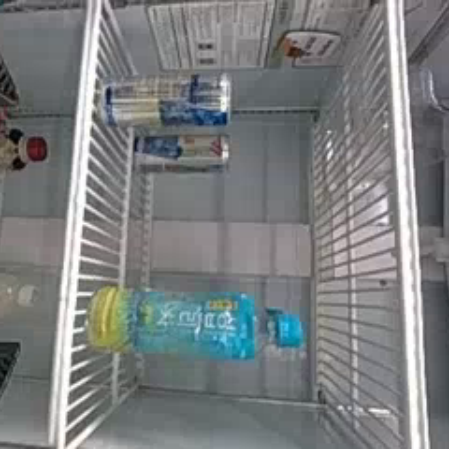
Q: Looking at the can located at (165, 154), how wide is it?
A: 1.9 inches
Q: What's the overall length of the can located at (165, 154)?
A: 5.0 inches
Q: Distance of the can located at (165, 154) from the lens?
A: 21.7 inches
